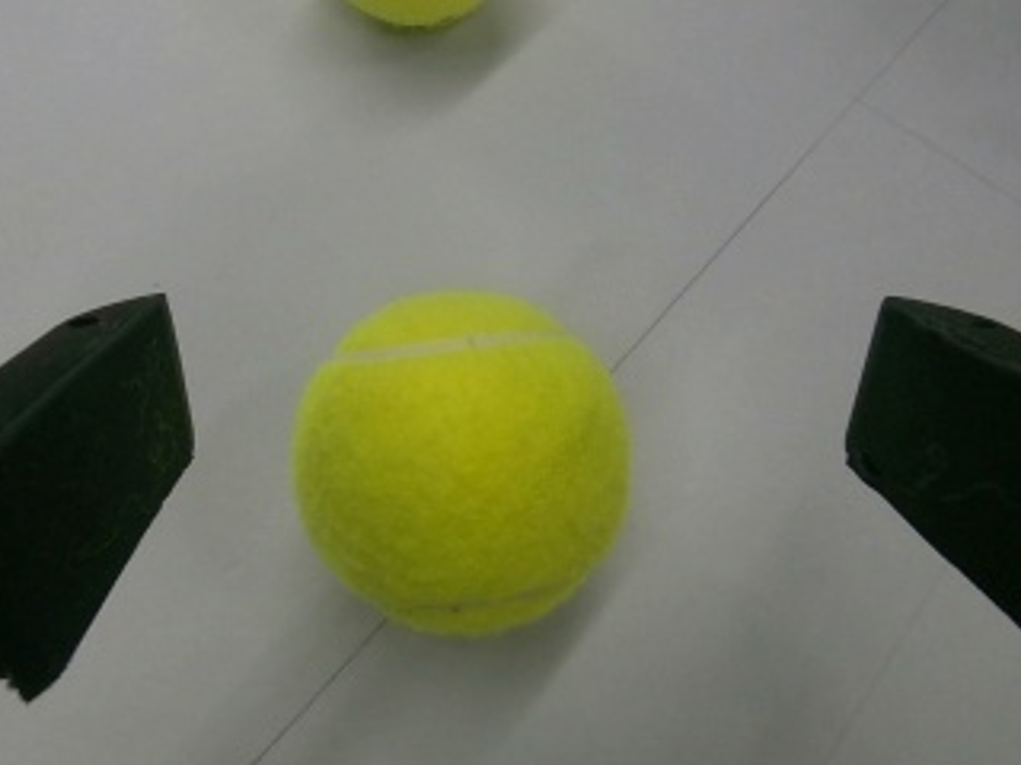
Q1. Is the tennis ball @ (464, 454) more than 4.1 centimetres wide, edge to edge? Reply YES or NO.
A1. YES

